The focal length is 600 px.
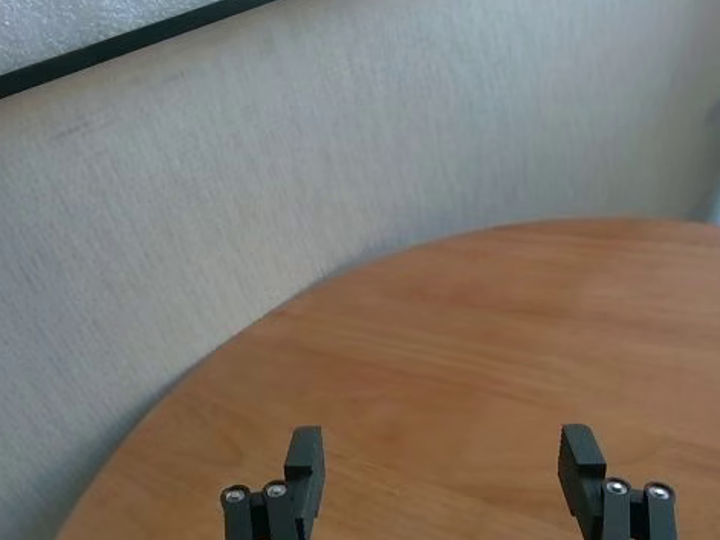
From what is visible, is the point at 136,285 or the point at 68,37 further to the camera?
the point at 136,285

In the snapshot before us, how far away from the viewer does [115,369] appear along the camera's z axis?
469mm

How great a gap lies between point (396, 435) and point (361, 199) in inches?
10.47

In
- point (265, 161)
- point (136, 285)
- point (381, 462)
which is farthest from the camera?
point (265, 161)

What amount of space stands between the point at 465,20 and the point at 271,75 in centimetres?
23.3

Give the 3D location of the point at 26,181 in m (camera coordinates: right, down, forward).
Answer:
(-0.212, -0.057, 0.399)

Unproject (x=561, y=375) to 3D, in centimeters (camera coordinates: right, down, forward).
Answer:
(13.2, 6.9, 38.2)

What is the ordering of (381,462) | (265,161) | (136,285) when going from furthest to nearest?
(265,161), (136,285), (381,462)

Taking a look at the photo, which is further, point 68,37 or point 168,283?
point 168,283

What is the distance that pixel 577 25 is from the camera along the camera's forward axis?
0.722 metres

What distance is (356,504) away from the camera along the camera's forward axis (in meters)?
0.345

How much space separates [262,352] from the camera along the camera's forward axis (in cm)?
49.8

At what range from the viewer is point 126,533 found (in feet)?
1.231

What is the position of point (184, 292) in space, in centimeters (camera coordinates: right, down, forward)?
(-13.9, 1.9, 48.9)

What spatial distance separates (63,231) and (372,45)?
0.301m

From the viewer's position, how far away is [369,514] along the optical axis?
1.104 ft

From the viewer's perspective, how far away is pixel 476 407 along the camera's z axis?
14.99 inches

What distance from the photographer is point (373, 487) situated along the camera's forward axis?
351 millimetres

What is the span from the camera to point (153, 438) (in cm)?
44.4

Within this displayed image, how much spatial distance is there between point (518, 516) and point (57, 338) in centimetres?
33.3

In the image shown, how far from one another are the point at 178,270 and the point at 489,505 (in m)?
0.297

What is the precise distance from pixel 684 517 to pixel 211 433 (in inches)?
11.98

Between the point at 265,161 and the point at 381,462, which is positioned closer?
the point at 381,462
